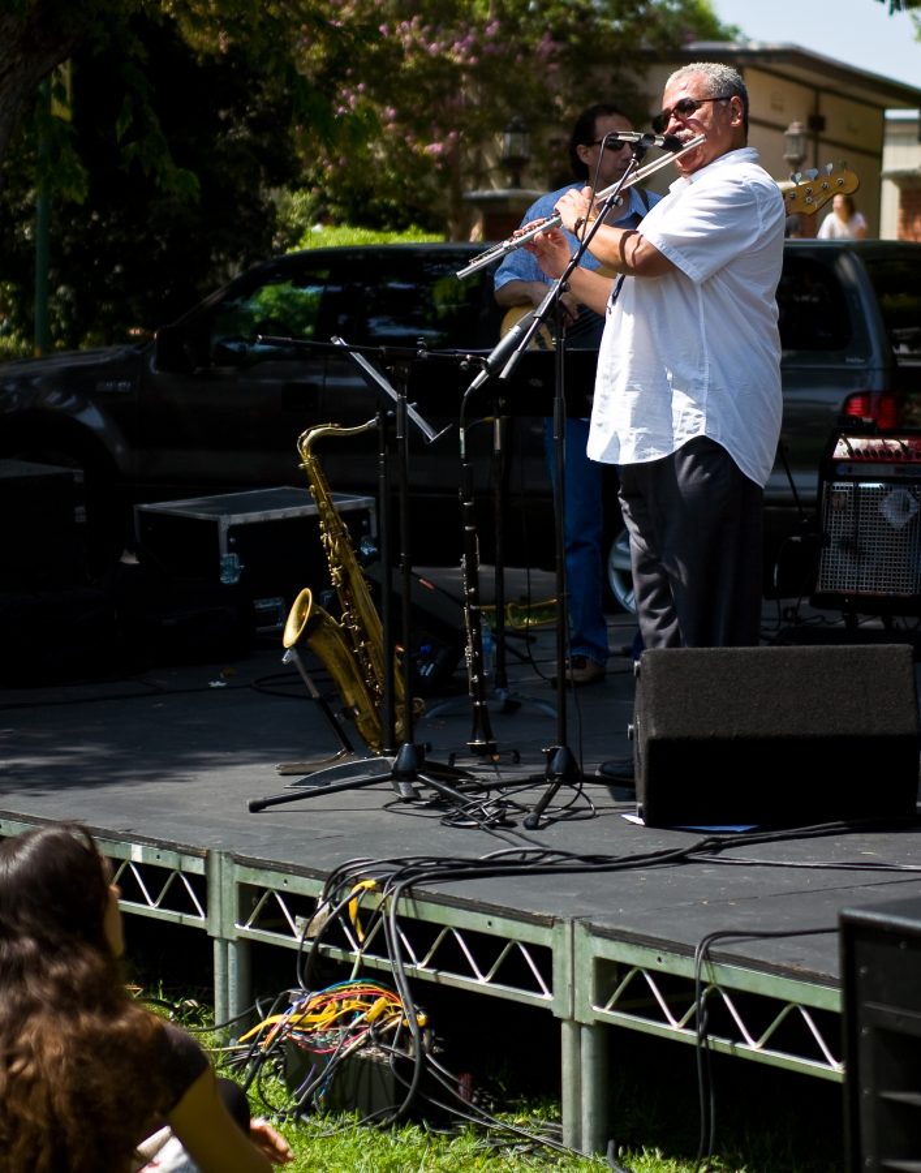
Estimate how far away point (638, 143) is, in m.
7.514
